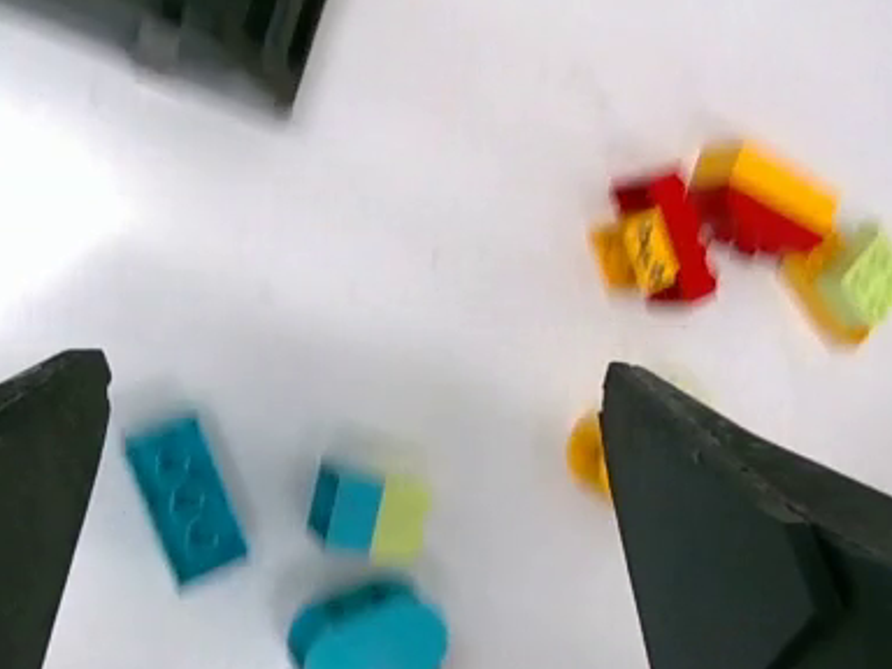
how far forward must the claw go to be level with the lime-green brick at [867, 275]
A. 4.2 inches
B. 2.3 inches
C. 14.5 inches
D. 7.9 inches
D. 7.9 inches
Tell me whether the lime-green brick at [867, 275] is left or right of the end effector.
A. right
B. left
A. right
